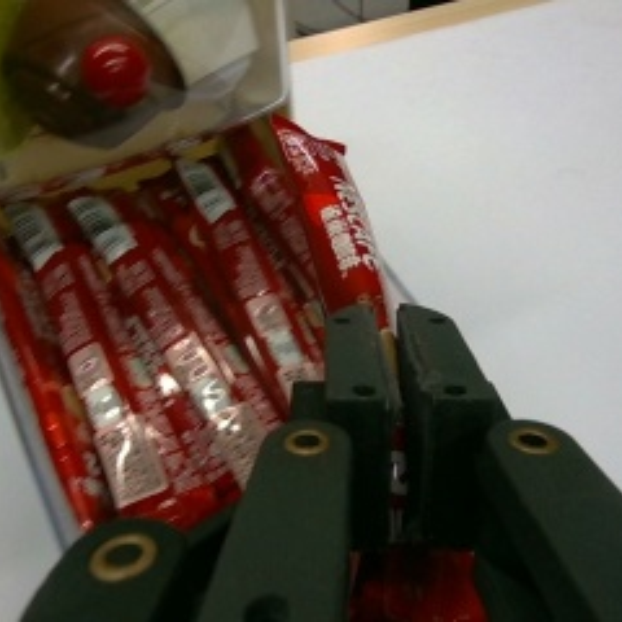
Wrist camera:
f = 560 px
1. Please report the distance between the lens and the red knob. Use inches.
6
